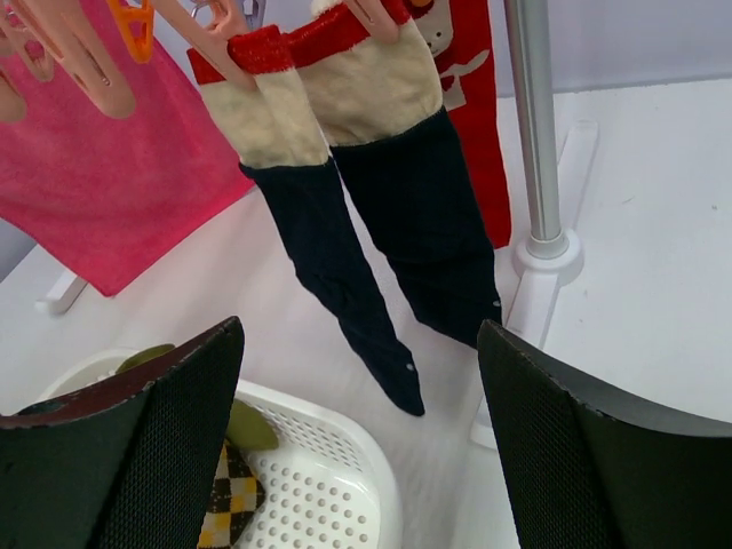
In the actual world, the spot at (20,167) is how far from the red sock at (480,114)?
Close to 513 mm.
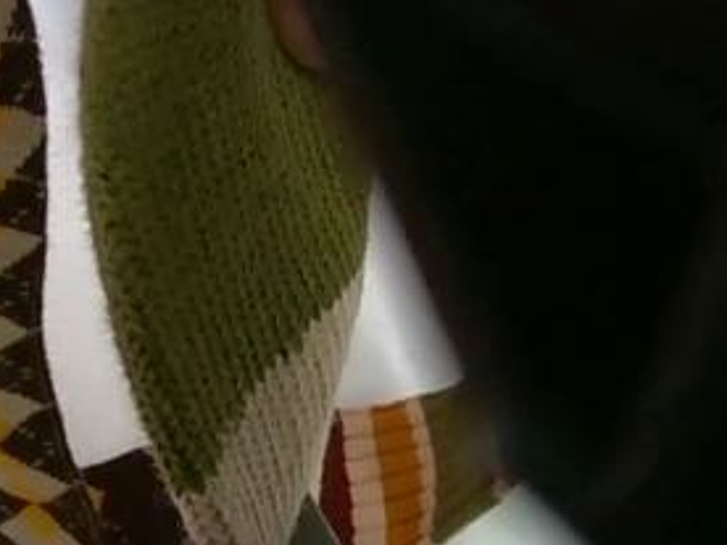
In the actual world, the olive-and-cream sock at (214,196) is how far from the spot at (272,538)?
Close to 34 mm.
